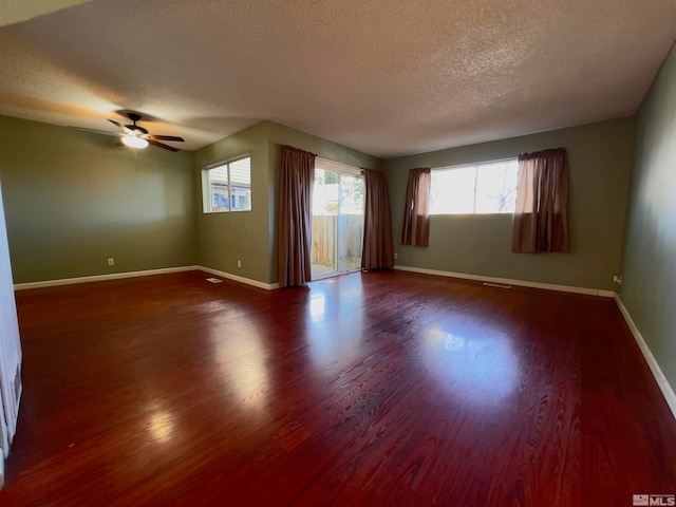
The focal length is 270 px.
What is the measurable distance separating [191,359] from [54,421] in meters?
0.74

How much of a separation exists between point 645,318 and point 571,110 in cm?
263

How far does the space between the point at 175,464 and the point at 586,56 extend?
3.98 meters

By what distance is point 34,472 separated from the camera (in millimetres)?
1098

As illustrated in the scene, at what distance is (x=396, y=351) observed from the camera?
2.19 metres

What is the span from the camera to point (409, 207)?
5707 millimetres

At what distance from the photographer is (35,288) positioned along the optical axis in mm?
3994

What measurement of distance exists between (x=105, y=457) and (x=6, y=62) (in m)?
3.52

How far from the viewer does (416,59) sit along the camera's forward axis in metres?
2.35

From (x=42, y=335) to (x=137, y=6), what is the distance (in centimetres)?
280

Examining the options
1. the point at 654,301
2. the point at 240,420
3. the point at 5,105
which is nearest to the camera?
the point at 240,420

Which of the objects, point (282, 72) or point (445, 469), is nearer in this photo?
point (445, 469)

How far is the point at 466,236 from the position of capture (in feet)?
16.7

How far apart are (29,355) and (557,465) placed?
343 cm

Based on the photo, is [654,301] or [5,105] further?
[5,105]

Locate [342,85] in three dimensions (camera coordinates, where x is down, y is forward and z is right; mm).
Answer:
(-1762, 2803, 50)

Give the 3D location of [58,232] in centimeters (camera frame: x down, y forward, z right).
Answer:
(-33, 423, -441)

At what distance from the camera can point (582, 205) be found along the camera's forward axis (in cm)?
399

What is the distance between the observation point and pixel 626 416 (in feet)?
4.77

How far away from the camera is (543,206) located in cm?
417

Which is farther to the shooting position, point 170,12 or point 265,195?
point 265,195

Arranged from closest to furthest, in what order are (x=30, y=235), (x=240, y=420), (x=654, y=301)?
(x=240, y=420) → (x=654, y=301) → (x=30, y=235)

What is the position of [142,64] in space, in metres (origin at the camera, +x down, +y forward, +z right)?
(-1.73, 2.46, -1.80)
